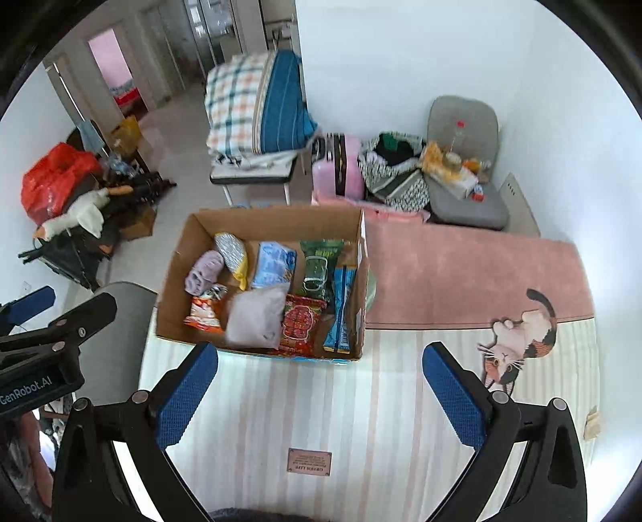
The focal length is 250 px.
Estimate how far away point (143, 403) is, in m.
0.061
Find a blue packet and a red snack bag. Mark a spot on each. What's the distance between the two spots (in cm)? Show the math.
Blue packet: at (277, 259), depth ~ 46.3 cm
Red snack bag: at (301, 316), depth ~ 41.0 cm
Offset across the image ~ 10.9 cm
Depth offset = 46.3 - 41.0 = 5.3 cm
Straight-line distance = sqrt(offset across the image**2 + depth offset**2) = sqrt(10.9**2 + 5.3**2) = 12.1 cm
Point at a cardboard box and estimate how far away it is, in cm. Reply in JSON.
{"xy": [286, 225], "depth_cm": 47.5}
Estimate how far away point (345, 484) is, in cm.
31.1
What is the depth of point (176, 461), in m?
0.325
